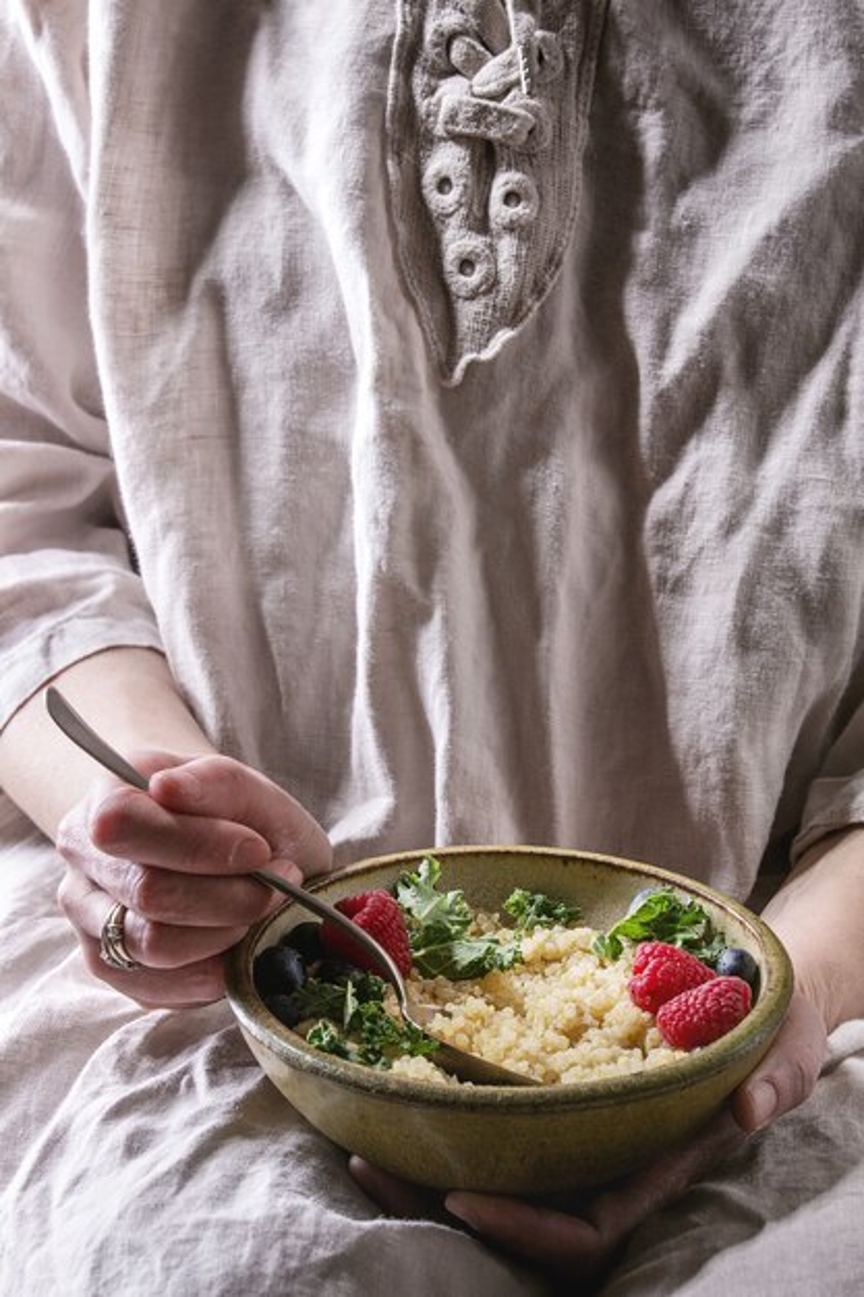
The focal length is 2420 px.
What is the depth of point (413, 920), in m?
0.797
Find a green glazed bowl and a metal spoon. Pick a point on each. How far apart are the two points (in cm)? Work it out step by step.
Green glazed bowl: at (519, 1113), depth ≈ 68.1 cm
Metal spoon: at (307, 902), depth ≈ 76.8 cm
Difference in the image plane ≈ 8.1 cm
Depth difference = 76.8 - 68.1 = 8.7 cm
Straight-line distance = sqrt(difference in the image plane^2 + depth difference^2) = sqrt(8.1^2 + 8.7^2) = 11.9 cm
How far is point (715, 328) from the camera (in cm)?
88.2
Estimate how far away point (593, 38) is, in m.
0.902
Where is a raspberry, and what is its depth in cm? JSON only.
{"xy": [705, 1012], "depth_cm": 72.0}
